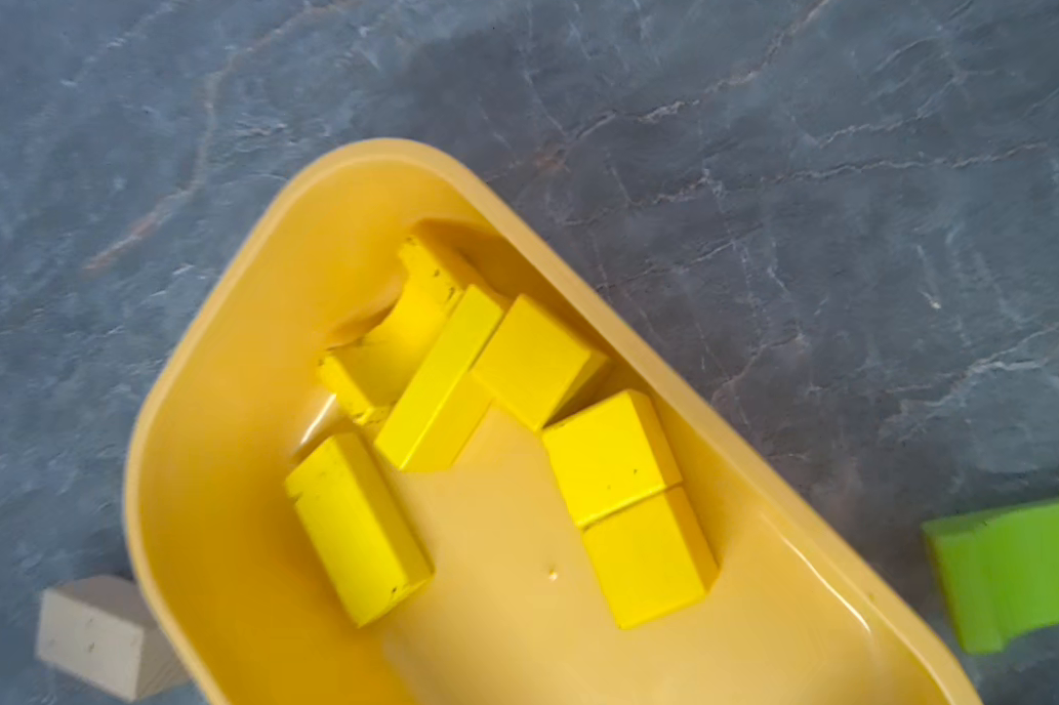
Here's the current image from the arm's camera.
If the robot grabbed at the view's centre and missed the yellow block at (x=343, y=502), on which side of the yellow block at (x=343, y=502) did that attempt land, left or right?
Right.
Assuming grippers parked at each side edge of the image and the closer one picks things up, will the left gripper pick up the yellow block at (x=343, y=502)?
Yes.
